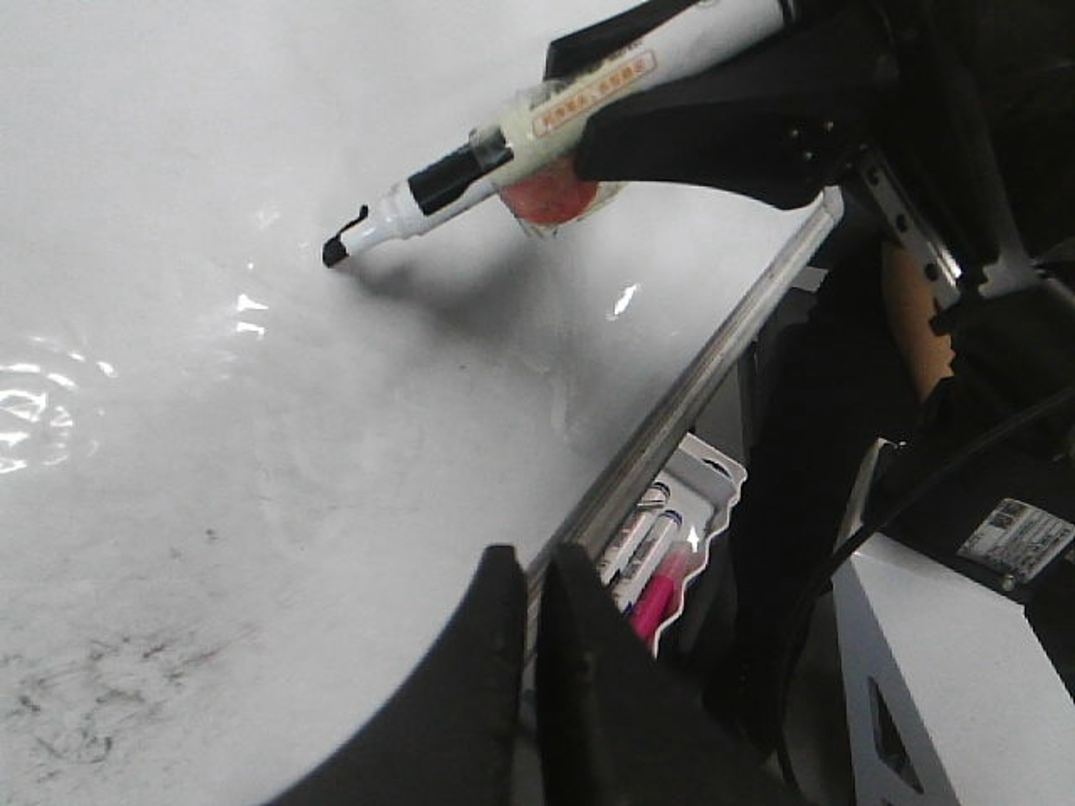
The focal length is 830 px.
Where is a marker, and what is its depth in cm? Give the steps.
Location: (540, 130)
Edge pixels: (536, 96), (568, 152)
Apparent size = sqrt((568 - 536)^2 + (152 - 96)^2) = 64 px
Physical size: about 1.6 cm
Distance = focal length * physical size / apparent size = 830 * 1.6 / 64 = 20.8 cm
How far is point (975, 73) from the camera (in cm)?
20.0
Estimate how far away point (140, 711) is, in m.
0.174
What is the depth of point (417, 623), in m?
0.237
